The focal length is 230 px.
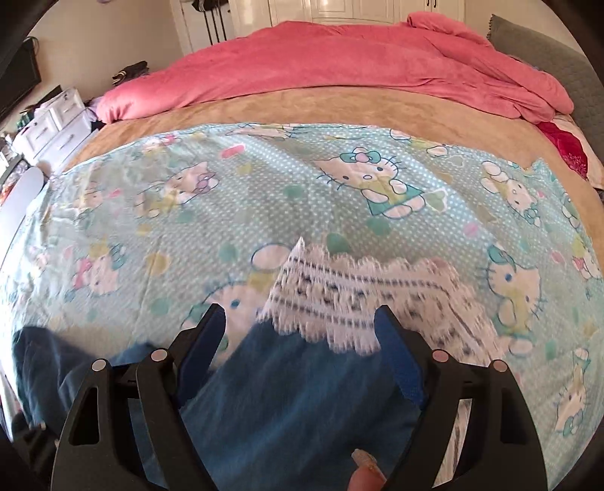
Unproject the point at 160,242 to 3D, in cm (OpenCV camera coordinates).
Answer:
(-14.9, -0.7, 21.6)

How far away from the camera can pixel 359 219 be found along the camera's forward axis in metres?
0.209

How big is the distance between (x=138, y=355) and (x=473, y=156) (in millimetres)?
450

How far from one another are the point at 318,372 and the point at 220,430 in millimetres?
75

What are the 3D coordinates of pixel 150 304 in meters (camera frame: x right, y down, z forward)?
(-0.138, 0.051, 0.177)

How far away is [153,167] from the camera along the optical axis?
0.997 ft

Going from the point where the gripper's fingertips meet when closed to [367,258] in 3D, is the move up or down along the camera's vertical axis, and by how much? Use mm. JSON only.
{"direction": "up", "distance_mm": 29}

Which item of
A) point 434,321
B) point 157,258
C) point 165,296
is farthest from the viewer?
point 157,258

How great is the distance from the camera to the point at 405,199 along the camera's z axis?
219 mm

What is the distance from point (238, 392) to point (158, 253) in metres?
0.162

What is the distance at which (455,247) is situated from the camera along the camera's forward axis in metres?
0.181

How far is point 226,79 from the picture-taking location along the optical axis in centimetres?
42.3

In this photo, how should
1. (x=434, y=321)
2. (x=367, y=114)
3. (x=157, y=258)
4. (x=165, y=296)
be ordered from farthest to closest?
(x=367, y=114), (x=157, y=258), (x=165, y=296), (x=434, y=321)

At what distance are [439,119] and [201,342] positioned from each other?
507mm

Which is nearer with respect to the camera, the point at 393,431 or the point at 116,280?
the point at 393,431

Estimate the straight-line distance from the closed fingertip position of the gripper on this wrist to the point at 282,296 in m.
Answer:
0.041

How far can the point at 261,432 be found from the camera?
0.343ft

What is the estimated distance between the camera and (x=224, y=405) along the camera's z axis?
11.6 centimetres

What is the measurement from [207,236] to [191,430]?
17.1 cm

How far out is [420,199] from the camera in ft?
0.712

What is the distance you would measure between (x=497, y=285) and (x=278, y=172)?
0.833ft

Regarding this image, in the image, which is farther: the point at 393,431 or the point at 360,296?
the point at 360,296

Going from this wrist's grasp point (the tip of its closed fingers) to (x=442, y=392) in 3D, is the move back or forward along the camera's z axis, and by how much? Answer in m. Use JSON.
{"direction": "back", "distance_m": 0.078}

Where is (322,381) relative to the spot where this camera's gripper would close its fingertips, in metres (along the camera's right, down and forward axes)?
(0.013, 0.044, -0.005)

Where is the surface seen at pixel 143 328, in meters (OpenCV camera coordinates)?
(-0.140, 0.071, 0.164)

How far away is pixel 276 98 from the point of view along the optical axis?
408 millimetres

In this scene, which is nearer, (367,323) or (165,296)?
(367,323)
